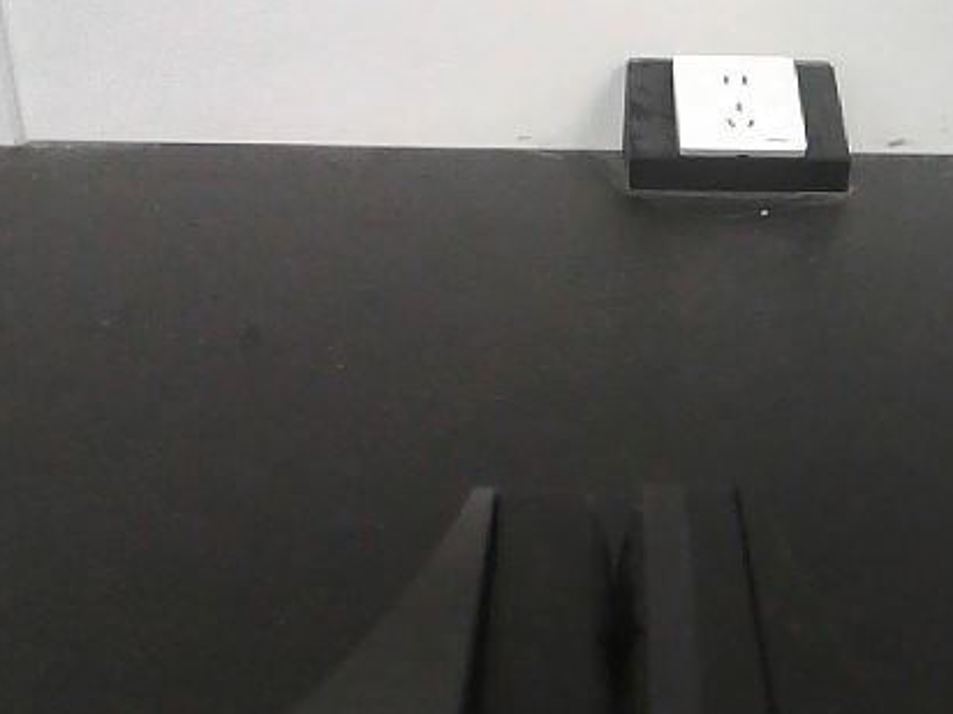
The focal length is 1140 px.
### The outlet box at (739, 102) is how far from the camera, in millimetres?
It's roughly 764 mm from the lens.

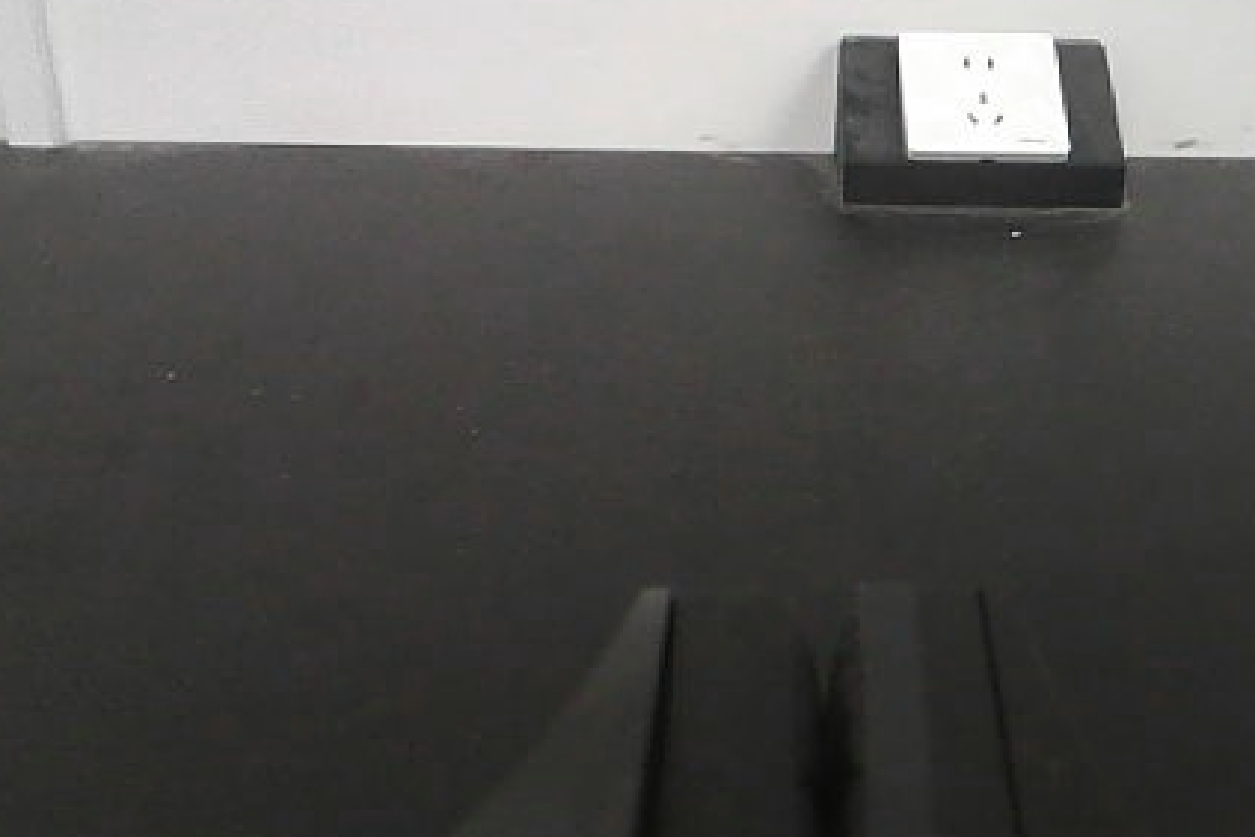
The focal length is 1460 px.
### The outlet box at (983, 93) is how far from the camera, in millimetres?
It's roughly 764 mm from the lens.

